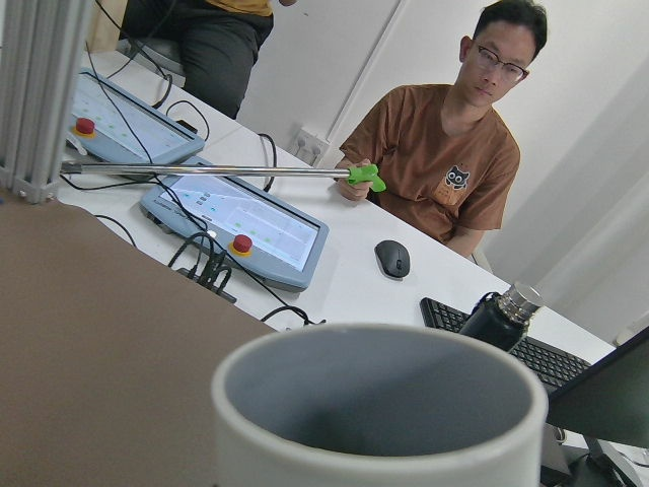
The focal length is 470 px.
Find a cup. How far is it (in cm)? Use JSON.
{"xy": [326, 405], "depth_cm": 15.9}
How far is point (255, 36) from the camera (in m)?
1.465
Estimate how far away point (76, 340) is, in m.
0.415
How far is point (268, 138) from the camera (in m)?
1.184
